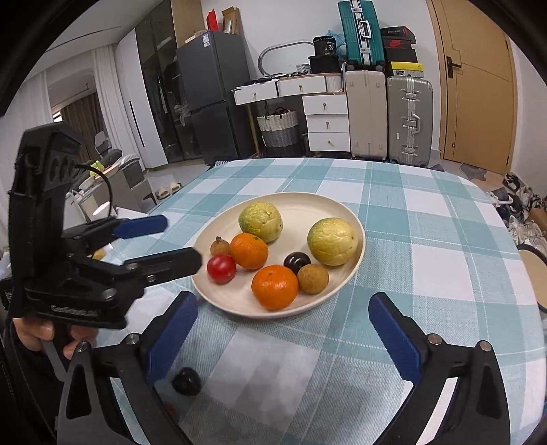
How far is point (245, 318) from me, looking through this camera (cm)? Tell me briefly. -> It's about 19.8 cm away.
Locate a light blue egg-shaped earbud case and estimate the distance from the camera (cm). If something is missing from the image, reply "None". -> None
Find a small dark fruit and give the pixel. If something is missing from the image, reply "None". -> (186, 381)
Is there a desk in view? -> yes
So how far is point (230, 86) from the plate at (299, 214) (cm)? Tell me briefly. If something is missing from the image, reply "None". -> Straight line: 199.0 cm.
